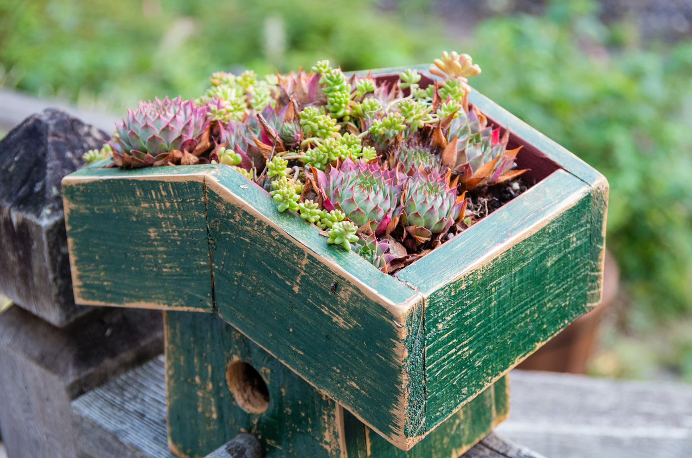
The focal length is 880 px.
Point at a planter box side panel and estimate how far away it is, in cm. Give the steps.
Location: (318, 309)
Opposite edges: (207, 196), (423, 414)
Size in pixels = √((423 − 207)² + (414 − 196)²) = 307 px
Actual size ≈ 18.0 cm
Depth = focal length × actual size ÷ size in pixels = 880 × 18.0 ÷ 307 = 51.6 cm
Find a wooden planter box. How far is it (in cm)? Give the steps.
Location: (336, 290)
Opposite edges: (70, 252), (598, 298)
Size in pixels = √((598 − 70)² + (298 − 252)²) = 530 px
Actual size ≈ 32.8 cm
Depth = focal length × actual size ÷ size in pixels = 880 × 32.8 ÷ 530 = 54.5 cm
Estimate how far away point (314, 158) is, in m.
0.577
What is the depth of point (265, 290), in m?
0.536
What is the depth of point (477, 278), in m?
0.524
